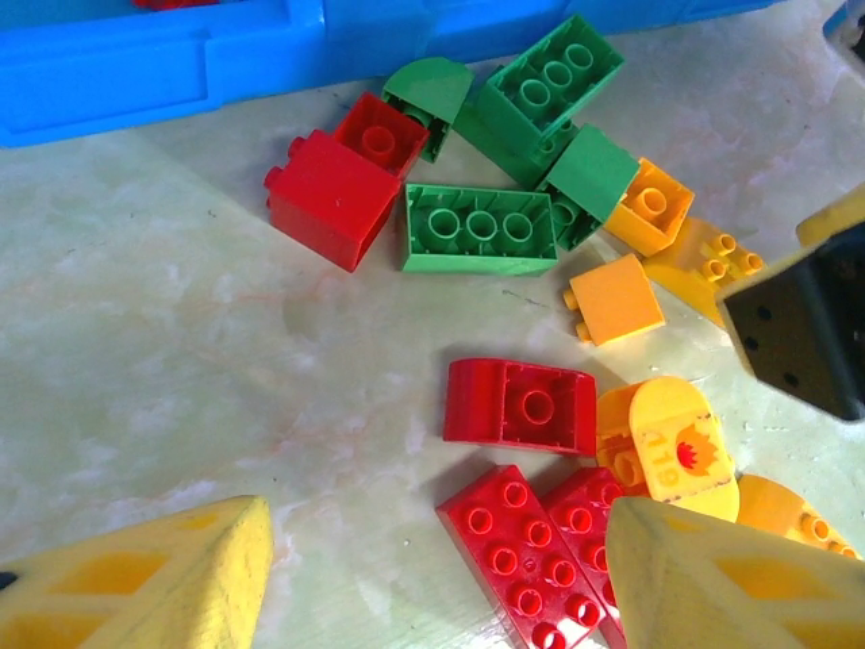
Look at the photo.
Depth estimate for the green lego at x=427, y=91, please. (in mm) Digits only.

216

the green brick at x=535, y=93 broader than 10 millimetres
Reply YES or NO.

YES

